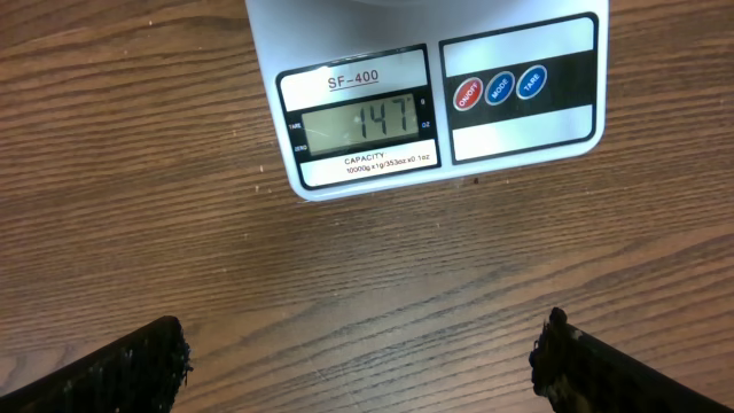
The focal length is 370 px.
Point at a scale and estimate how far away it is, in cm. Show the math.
Pixel: (429, 91)
Edges: (268, 100), (604, 100)
Size in the image = 604 - 268 = 336 px
True size ≈ 15.4 cm
Depth = focal length × true size / size in the image = 370 × 15.4 / 336 = 17.0 cm
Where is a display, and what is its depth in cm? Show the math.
Pixel: (373, 121)
Edges: (306, 134), (415, 113)
Size in the image = √((415 - 306)² + (134 - 113)²) = 111 px
True size ≈ 5.2 cm
Depth = focal length × true size / size in the image = 370 × 5.2 / 111 = 17.3 cm
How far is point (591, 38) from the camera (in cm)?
16.1
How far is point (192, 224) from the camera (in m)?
0.203
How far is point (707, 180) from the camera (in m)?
0.194
